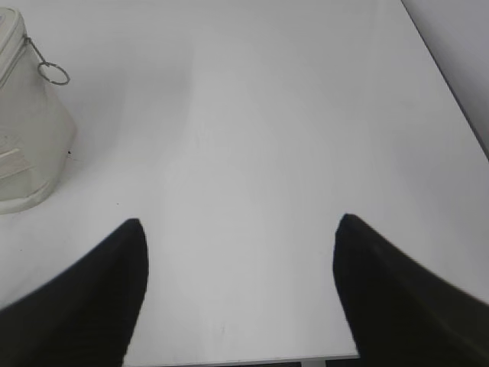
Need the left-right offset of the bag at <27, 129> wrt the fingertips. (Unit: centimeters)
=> left 18.1
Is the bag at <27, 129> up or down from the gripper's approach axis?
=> down
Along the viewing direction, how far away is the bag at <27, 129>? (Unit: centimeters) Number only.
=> 32.4
